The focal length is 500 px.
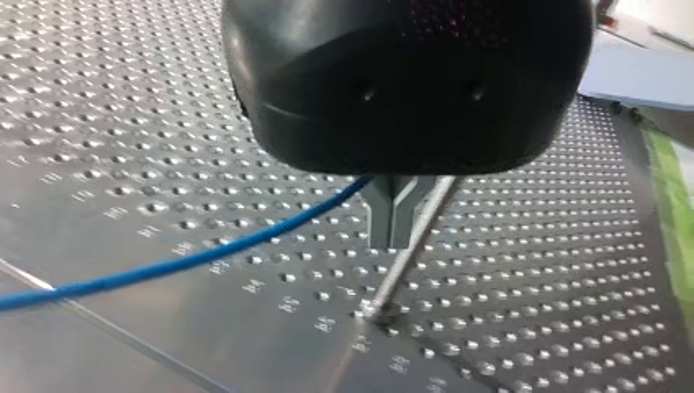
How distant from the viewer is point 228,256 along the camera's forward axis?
25.2cm

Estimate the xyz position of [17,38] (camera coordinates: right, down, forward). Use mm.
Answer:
(-235, -122, 347)

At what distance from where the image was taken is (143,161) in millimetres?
290

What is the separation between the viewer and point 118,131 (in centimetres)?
30.4

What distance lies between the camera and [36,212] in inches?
9.23

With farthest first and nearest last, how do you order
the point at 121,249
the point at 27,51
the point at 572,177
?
1. the point at 572,177
2. the point at 27,51
3. the point at 121,249

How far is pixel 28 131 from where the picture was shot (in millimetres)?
276

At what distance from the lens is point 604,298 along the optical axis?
334mm

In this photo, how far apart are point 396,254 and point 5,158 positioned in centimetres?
21.5

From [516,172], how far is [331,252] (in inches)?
9.18

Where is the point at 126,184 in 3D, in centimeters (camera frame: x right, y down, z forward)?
(-12.2, -1.5, 26.9)

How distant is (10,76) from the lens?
1.022 ft

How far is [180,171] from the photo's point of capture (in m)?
0.292

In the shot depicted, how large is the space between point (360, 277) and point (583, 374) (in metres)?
0.131

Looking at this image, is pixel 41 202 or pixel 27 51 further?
pixel 27 51

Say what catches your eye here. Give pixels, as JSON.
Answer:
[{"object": "blue cable", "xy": [189, 261]}]

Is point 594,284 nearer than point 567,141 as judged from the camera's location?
Yes

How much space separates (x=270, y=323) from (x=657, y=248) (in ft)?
1.141
